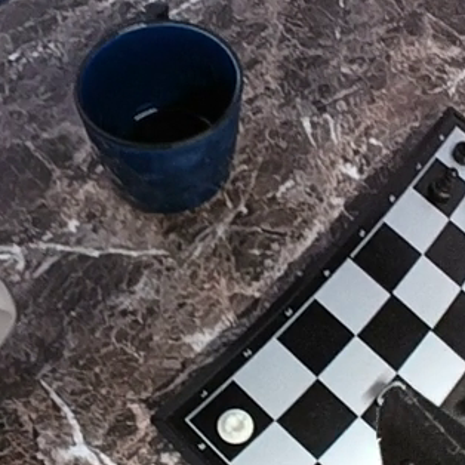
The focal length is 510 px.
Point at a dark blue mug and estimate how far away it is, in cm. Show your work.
Location: (160, 86)
Edge pixels: (116, 32), (220, 185)
Size in pixels = √((220 - 116)² + (185 - 32)²) = 185 px
True size ≈ 10.8 cm
Distance from the camera = focal length × true size / size in pixels = 510 × 10.8 / 185 = 29.8 cm
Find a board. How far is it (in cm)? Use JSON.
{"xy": [419, 301], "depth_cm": 25.4}
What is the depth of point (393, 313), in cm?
25.3
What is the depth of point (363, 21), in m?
0.387
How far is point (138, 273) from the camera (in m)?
0.299
